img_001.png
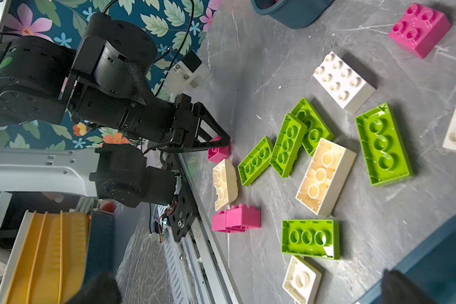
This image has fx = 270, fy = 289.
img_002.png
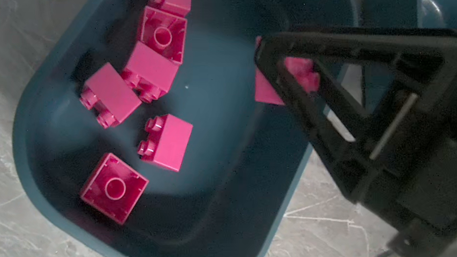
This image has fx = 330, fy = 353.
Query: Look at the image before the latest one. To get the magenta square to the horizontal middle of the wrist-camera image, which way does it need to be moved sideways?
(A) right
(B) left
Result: B
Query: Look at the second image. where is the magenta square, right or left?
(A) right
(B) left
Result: B
